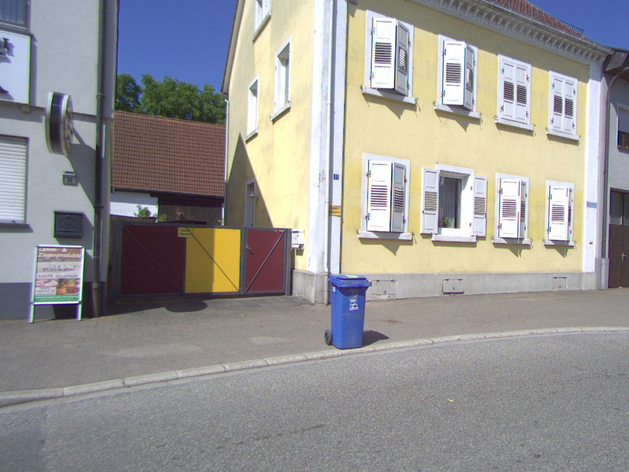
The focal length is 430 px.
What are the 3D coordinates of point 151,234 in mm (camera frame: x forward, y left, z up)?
(8867, 3224, 15)

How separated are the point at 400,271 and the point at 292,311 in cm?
305

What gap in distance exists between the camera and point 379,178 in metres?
9.47

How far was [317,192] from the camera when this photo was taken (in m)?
9.01

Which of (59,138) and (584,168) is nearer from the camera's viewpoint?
(59,138)

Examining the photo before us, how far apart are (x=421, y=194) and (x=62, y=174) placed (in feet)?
23.5

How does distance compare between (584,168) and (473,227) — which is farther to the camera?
(584,168)

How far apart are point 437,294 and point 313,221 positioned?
3.65m

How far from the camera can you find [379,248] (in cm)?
968

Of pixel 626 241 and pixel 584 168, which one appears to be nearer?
pixel 584 168

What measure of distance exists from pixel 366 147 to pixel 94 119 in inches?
206

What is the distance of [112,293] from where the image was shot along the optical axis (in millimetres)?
8736

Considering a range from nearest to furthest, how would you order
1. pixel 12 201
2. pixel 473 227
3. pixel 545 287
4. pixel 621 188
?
pixel 12 201, pixel 473 227, pixel 545 287, pixel 621 188

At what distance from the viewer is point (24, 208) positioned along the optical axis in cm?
695

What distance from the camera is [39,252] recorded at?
6929 millimetres

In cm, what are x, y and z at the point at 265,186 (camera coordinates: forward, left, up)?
(1233, 138, 133)

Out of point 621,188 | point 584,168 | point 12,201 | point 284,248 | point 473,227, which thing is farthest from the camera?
point 621,188

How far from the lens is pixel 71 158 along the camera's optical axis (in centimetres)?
719

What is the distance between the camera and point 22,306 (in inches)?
274

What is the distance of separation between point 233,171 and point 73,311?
9703 mm

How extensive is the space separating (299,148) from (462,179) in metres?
4.34

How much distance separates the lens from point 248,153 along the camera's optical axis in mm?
14057

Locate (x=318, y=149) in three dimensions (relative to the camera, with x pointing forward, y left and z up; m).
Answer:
(8.98, -0.10, 1.74)
